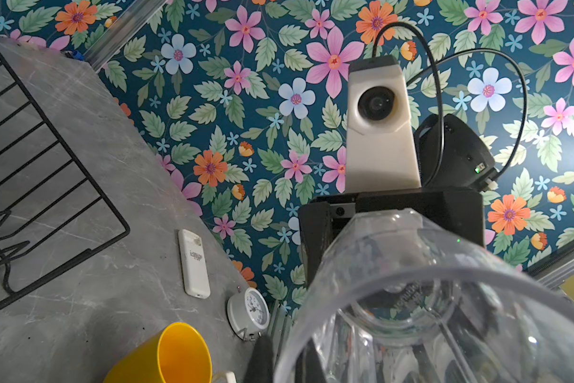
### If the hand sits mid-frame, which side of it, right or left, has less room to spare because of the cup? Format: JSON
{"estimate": "left"}

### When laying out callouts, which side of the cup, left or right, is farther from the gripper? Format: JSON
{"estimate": "left"}

